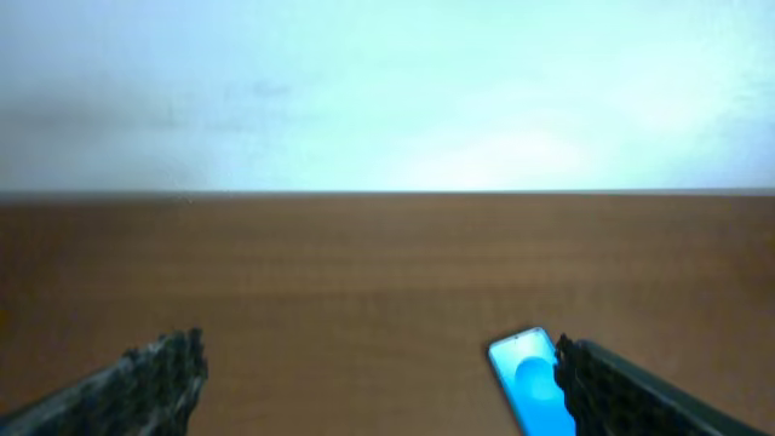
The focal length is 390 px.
- What planar move lines the claw up with the phone, no forward motion, in meters? Digits only. Positive means right and down.
= [+0.150, +0.259]
